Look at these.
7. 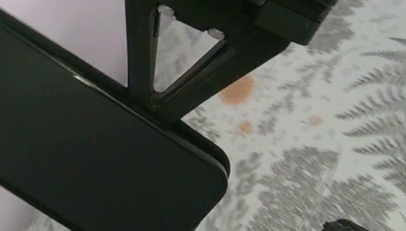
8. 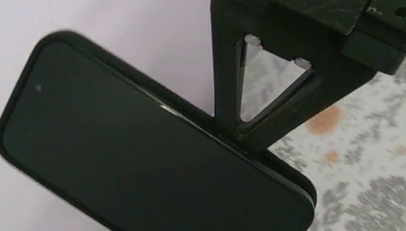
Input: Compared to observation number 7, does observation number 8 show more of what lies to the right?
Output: no
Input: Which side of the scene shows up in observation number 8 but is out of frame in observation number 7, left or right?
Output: left
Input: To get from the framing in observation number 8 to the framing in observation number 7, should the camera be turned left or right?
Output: right
